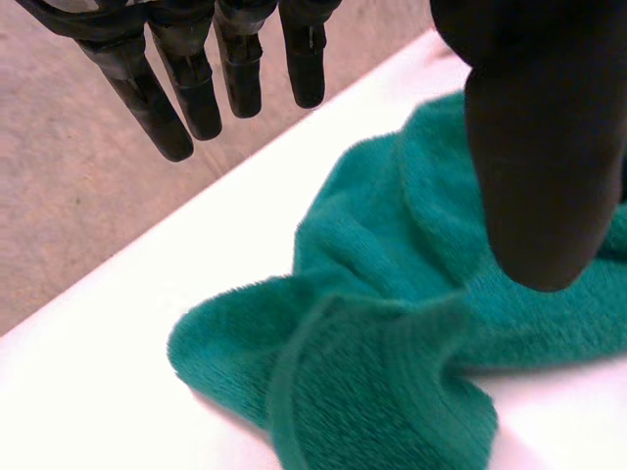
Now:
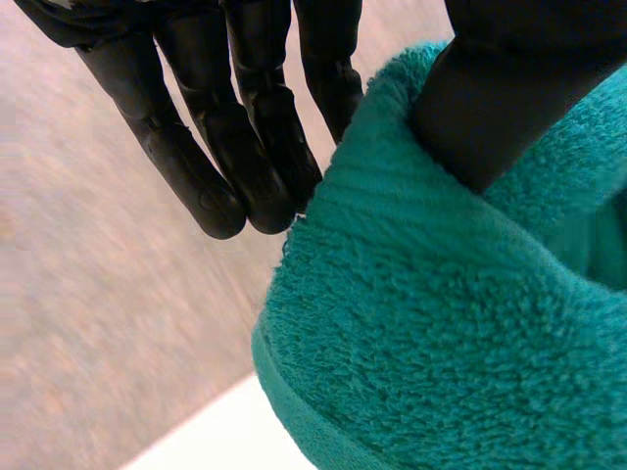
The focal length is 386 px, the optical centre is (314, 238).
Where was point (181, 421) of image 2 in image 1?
[131, 236]
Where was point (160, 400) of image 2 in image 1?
[103, 216]
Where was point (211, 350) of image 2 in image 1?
[149, 163]
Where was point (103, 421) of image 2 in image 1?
[46, 236]
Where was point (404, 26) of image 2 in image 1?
out of view
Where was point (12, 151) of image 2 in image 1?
out of view
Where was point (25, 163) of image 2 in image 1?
out of view
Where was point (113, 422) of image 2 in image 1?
[57, 237]
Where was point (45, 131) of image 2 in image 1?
out of view
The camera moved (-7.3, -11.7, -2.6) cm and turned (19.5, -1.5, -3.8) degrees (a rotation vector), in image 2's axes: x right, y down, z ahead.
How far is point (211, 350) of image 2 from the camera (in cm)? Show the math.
Same point in image 1: (149, 163)
Lens distortion: small
Without the rotation = (149, 163) rotated by (-19.5, 1.5, 3.8) degrees = (164, 285)
Disparity in y = 285 - 350 = -65 px
Pixels from centre = 285 - 238 = 47 px
Depth = (focal length * move down - pixels from centre * move ahead) / disparity = (386 * (-11.7) - 47 * (-2.6)) / (-65) = (-4516.2 - (-122.2)) / (-65) = -4394 / (-65) = 67.6 cm
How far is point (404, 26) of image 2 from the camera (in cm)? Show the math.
Same point in image 1: out of view, so can't triangulate
Depth: about 82.1 cm
